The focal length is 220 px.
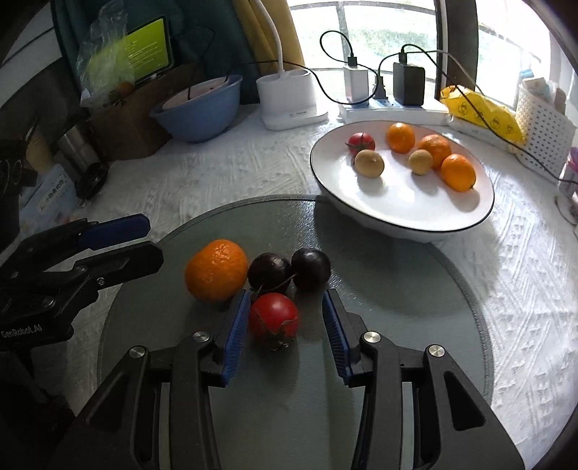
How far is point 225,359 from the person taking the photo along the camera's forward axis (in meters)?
0.069

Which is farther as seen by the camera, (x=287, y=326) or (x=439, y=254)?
(x=439, y=254)

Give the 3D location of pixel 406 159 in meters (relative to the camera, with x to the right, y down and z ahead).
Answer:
(0.131, -0.082, 0.204)

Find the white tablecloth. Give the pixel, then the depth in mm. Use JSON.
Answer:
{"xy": [217, 170], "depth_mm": 265}

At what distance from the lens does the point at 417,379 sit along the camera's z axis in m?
0.060

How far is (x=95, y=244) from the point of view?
12.2cm

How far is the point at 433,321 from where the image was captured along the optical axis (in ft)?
0.367

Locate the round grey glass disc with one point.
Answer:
(415,289)

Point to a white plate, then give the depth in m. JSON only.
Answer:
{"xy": [415, 213], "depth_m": 0.159}

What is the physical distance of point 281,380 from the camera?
111 millimetres

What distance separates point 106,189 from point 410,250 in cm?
48.2

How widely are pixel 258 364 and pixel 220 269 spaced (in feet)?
0.207

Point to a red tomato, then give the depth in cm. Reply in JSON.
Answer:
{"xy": [274, 317], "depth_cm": 10.8}

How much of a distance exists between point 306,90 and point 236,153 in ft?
0.517

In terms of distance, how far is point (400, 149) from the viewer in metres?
0.210

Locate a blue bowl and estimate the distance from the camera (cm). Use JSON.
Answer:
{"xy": [202, 116], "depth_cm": 27.9}

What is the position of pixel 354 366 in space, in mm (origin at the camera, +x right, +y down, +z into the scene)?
(24, 45, 65)

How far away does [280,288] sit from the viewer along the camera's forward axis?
13.3 centimetres

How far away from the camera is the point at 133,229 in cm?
14.2

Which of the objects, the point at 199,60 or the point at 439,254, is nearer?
the point at 439,254

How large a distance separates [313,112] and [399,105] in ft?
0.443

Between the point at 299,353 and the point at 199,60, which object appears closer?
the point at 299,353
